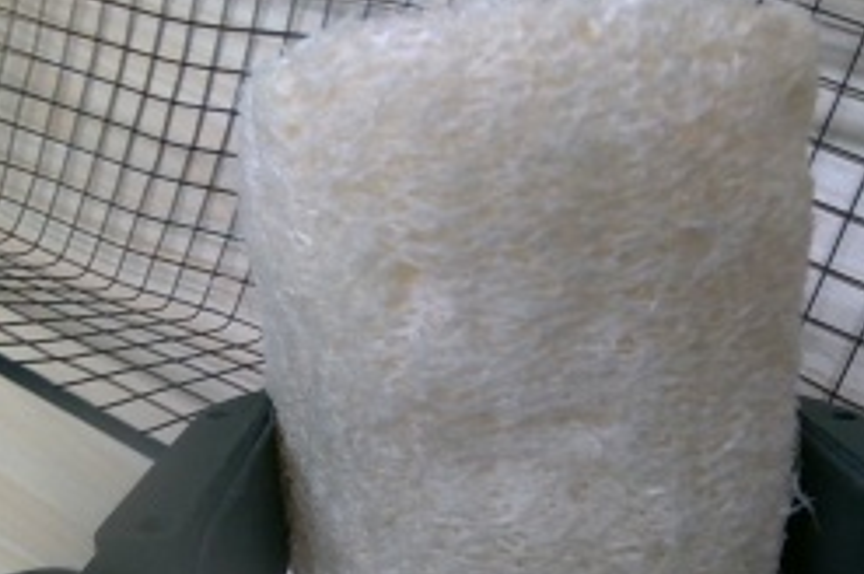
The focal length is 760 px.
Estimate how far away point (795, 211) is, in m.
0.06
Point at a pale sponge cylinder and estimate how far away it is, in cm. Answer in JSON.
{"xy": [529, 176], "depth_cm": 5.4}
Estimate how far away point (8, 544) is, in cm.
29.6
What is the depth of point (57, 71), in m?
0.27
